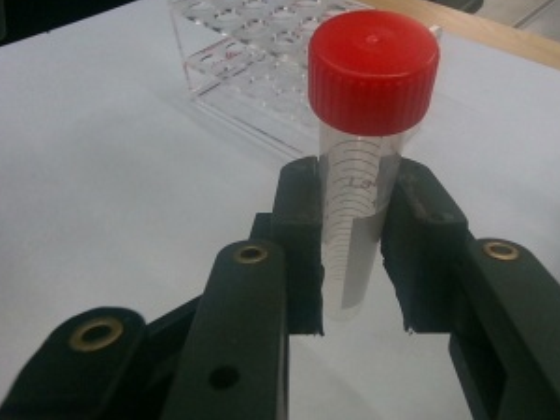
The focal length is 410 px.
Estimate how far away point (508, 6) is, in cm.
210.9
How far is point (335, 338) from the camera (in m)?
0.184
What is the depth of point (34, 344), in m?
0.180
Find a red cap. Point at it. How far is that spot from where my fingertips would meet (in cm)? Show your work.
Where the fingertips would meet: pixel (354, 219), depth ≈ 11.2 cm
Red cap: pixel (374, 49), depth ≈ 5.8 cm
Ahead = object depth − fingertip depth = 5.8 − 11.2 = -5.4 cm
Right of the fingertips ≈ -0.1 cm
Down from the fingertips ≈ -2.8 cm
Straight-line distance = √(ahead² + right² + down²) = √((-5.4)² + (-0.1)² + (-2.8)²) = 6.1 cm
